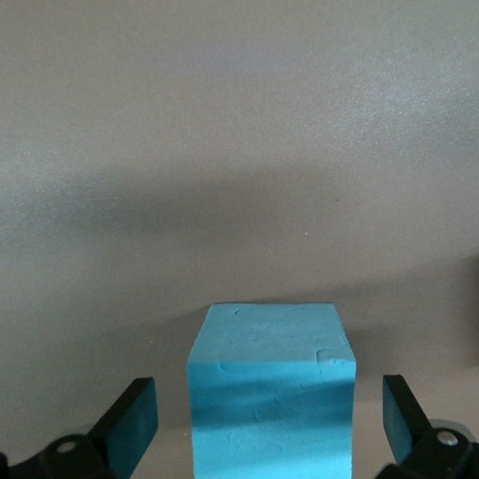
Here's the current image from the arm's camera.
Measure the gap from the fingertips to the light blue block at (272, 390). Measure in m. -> 0.027 meters.
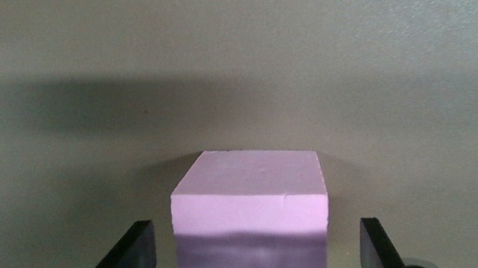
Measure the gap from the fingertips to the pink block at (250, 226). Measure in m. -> 0.033 meters.
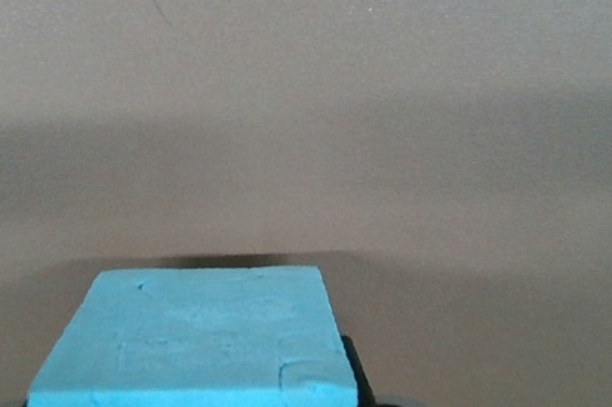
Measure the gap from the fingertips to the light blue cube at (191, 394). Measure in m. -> 0.060 meters.
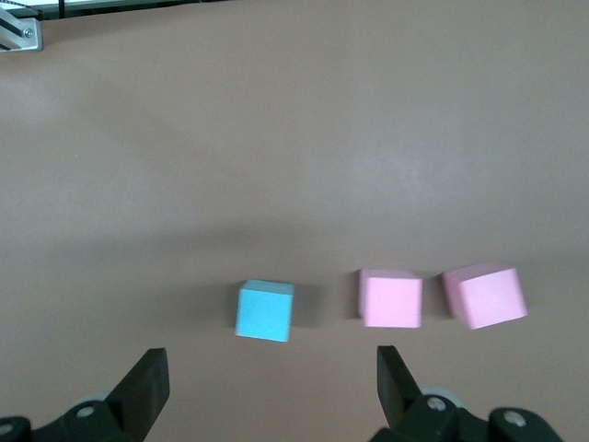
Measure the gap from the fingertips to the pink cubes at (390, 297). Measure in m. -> 0.286 meters.
